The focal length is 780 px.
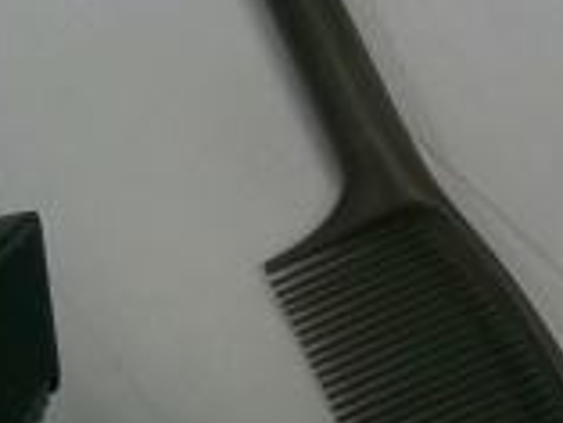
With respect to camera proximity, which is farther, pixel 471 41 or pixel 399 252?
pixel 471 41

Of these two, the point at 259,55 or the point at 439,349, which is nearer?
the point at 439,349

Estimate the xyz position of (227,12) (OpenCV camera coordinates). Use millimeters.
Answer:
(-14, -56, 220)

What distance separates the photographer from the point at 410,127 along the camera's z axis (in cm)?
19.9

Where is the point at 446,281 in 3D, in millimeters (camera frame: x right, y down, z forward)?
(38, 16, 176)

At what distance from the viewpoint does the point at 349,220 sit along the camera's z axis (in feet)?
0.60

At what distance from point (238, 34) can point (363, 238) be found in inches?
2.84

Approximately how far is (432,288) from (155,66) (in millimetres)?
99

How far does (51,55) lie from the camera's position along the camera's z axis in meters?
0.23

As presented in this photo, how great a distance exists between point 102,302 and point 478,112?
4.16 inches

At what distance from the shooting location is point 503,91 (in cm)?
19.6

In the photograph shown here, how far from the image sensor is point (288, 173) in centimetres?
20.0

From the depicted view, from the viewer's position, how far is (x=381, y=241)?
18.1 cm

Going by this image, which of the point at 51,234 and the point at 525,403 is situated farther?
the point at 51,234

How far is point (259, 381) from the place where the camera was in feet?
0.60

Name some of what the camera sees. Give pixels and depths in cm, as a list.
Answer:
- comb [467,378]: 17.1 cm

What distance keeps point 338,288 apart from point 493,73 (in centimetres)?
7.0

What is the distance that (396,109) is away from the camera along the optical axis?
201 millimetres
